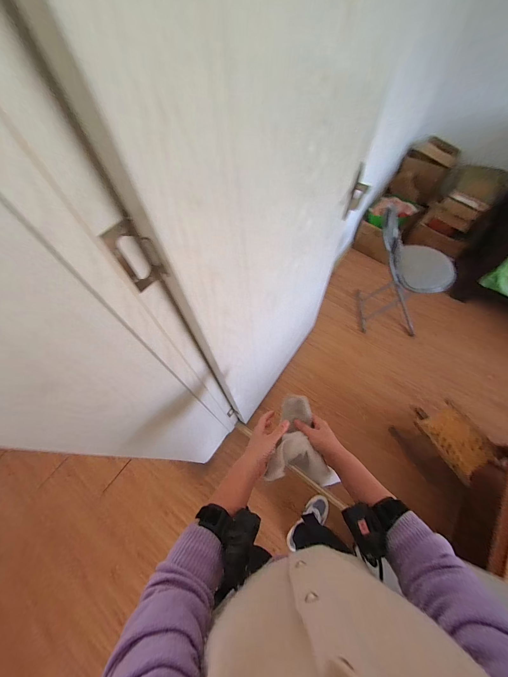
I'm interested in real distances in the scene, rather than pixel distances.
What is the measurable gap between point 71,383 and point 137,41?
0.38 m

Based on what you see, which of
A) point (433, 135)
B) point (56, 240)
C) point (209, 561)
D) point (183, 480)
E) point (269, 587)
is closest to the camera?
point (56, 240)

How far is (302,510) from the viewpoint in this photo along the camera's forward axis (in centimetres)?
135.5

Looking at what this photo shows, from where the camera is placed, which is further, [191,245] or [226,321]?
[226,321]

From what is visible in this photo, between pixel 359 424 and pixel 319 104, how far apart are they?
65.93 inches

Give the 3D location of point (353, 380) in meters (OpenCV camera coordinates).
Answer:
(0.691, 0.291, 1.713)

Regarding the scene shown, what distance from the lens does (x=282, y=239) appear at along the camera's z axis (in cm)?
61.2

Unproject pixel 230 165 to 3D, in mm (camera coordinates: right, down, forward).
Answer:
(-31, -228, 324)

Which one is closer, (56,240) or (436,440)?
(56,240)

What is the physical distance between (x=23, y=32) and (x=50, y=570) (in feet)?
6.98

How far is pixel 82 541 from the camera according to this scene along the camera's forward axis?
1.41 m

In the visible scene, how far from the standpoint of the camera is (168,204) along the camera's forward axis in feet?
0.90

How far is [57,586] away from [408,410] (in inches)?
87.16

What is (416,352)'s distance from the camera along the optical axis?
1.91m

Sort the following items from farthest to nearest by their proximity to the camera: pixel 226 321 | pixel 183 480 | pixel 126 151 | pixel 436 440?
pixel 183 480 → pixel 436 440 → pixel 226 321 → pixel 126 151

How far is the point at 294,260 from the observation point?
0.75 m

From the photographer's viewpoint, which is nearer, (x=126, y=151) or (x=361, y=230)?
(x=126, y=151)

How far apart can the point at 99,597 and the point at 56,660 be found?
0.873ft

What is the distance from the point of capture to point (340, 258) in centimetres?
217.3

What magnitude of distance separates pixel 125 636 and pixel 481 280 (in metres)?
2.47

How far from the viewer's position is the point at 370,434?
1618mm

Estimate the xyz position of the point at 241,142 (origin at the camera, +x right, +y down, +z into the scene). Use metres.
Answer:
(-0.016, -0.255, 0.320)

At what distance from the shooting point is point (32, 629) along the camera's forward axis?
1.24 metres
